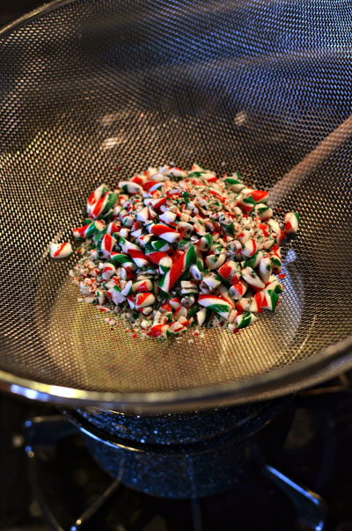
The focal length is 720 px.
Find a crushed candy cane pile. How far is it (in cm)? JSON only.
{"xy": [180, 252], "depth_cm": 33.7}
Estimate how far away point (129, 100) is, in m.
0.397
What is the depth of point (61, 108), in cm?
38.6
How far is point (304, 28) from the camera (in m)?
0.368
